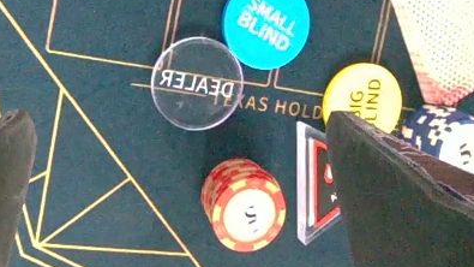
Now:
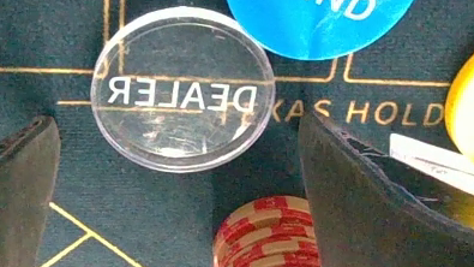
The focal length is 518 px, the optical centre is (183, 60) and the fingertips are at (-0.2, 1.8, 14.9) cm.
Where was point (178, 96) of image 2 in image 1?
[195, 84]
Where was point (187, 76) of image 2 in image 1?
[200, 73]
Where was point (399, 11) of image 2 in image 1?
[298, 48]
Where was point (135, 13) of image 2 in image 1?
[178, 38]
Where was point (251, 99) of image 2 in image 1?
[230, 90]
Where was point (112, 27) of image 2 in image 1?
[167, 44]
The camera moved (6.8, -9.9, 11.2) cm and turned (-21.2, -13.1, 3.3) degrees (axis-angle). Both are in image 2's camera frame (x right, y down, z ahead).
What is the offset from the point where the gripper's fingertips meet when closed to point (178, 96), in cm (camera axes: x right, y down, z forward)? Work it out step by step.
Same point in image 1: (195, 84)
Lens distortion: small
Corrected for the turn = (195, 84) rotated by (21.2, 13.1, -3.3) degrees = (317, -122)
Disparity in y = -122 − 96 = -218 px
Pixels from centre = -122 − 60 = -182 px
Depth = (focal length × move down − pixels from centre × move ahead) / disparity = (518 × (-9.9) − (-182) × 11.2) / (-218) = (-5128.2 − (-2038.4)) / (-218) = -3089.8 / (-218) = 14.2 cm
Right of the camera = (x − centre x) × depth / focal length = (178 − 183) × 14.2 / 518 = -0.1 cm
Down from the camera = (y − centre y) × depth / focal length = (96 − 60) × 14.2 / 518 = 1.0 cm
From the fingertips = (right, down, depth) − fingertips = (-0.1, 1.0, 14.2) − (-0.2, 1.8, 14.9) = (0.1, -0.8, -0.7) cm
Would closing now pinch that exact spot? maybe
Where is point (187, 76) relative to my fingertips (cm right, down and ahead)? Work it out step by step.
Same point in image 1: (200, 73)
Lens distortion: small
Corrected for the turn = (200, 73) rotated by (21.2, 13.1, -3.3) degrees = (323, -135)
Disparity in y = -135 − 76 = -211 px
Pixels from centre = -135 − 60 = -195 px
Depth = (focal length × move down − pixels from centre × move ahead) / disparity = (518 × (-9.9) − (-195) × 11.2) / (-211) = (-5128.2 − (-2184)) / (-211) = -2944.2 / (-211) = 14.0 cm
Right of the camera = (x − centre x) × depth / focal length = (187 − 183) × 14.0 / 518 = 0.1 cm
Down from the camera = (y − centre y) × depth / focal length = (76 − 60) × 14.0 / 518 = 0.4 cm
From the fingertips = (right, down, depth) − fingertips = (0.1, 0.4, 14.0) − (-0.2, 1.8, 14.9) = (0.3, -1.4, -0.9) cm
Would closing now pinch that exact spot? maybe
